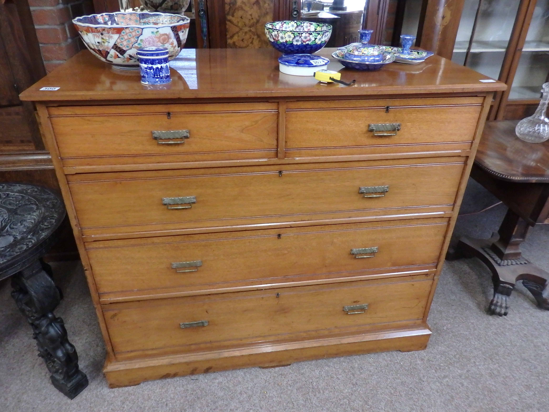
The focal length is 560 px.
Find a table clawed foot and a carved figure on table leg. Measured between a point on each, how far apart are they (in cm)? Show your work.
Table clawed foot: pixel (500, 300), depth ≈ 195.2 cm
Carved figure on table leg: pixel (49, 328), depth ≈ 153.3 cm
Offset across the image ≈ 140.8 cm
Depth offset = 195.2 − 153.3 = 41.9 cm
Straight-line distance = √(offset across the image² + depth offset²) = √(140.8² + 41.9²) = 146.9 cm
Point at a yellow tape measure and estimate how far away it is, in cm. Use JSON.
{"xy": [331, 77], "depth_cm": 136.2}
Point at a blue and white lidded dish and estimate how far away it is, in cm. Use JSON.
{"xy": [302, 64], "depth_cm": 141.4}
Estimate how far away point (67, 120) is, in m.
1.282
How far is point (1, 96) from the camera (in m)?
1.817
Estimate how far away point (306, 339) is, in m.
1.743
